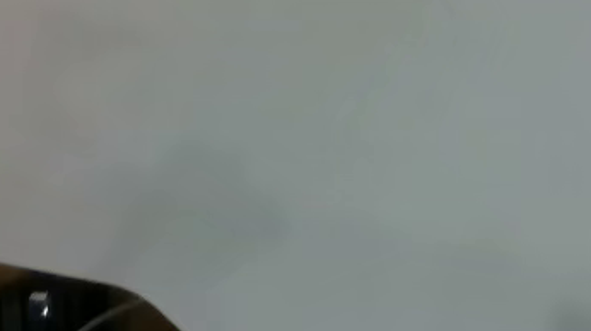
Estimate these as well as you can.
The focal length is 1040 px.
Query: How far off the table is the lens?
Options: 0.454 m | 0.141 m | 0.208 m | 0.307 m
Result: 0.454 m
